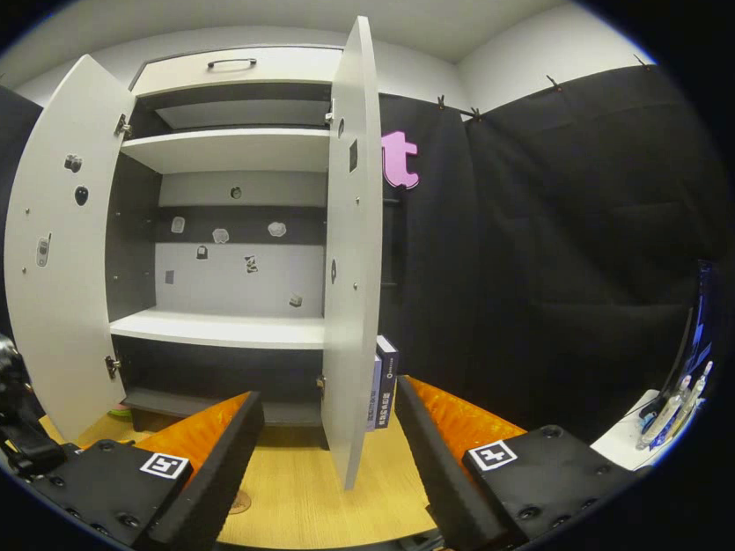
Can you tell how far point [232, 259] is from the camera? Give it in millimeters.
753 mm
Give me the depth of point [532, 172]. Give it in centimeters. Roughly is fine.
95 cm
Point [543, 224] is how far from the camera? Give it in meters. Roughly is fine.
0.93 m
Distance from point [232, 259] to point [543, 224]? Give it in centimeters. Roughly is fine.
112 cm
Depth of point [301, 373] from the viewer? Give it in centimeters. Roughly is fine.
81 cm
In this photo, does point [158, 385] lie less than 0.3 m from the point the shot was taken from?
No
